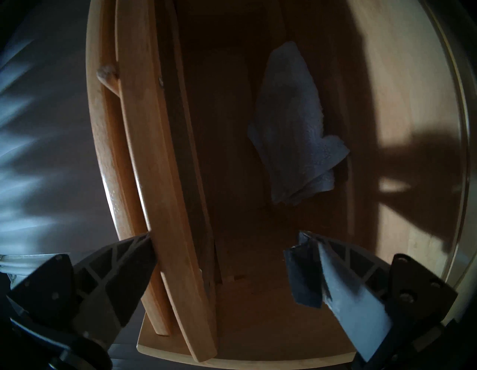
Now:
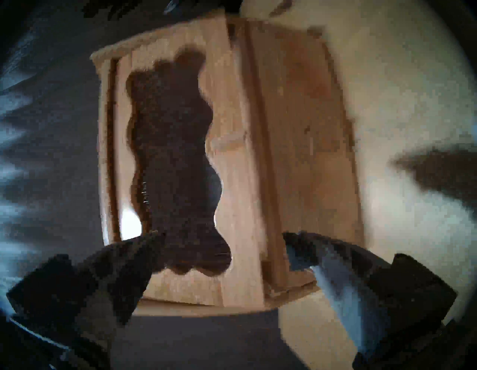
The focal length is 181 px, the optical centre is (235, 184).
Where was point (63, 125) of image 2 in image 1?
[69, 80]
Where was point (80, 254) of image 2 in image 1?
[106, 219]
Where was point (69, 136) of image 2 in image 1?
[77, 91]
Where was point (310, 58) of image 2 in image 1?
out of view
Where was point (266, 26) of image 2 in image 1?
out of view
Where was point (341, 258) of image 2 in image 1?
on the gripper
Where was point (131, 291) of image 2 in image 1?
on the gripper
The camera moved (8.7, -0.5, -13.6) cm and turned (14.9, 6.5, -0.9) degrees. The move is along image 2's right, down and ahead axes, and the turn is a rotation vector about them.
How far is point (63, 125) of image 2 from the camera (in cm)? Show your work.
In image 1: (69, 80)
Lens distortion: too large to triangulate
Estimated depth ≈ 85.7 cm
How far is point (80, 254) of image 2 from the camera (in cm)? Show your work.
In image 1: (106, 219)
Lens distortion: too large to triangulate
Estimated depth ≈ 86.5 cm
